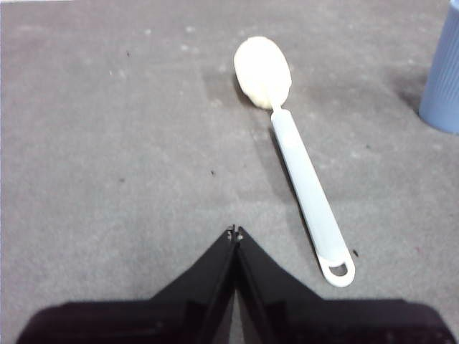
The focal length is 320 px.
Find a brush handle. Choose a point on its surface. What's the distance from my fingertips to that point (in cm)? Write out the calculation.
Where the fingertips would meet: at (234, 238), depth ~ 13.3 cm
Brush handle: at (332, 252), depth ~ 20.6 cm
Ahead = object depth - fingertip depth = 20.6 - 13.3 = 7.3 cm
Right of the fingertips ~ 6.2 cm
Down from the fingertips ~ 2.4 cm
Straight-line distance = sqrt(ahead**2 + right**2 + down**2) = sqrt(7.3**2 + 6.2**2 + 2.4**2) = 9.9 cm
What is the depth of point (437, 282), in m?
0.20
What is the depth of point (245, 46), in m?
0.34
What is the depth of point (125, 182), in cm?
25.8
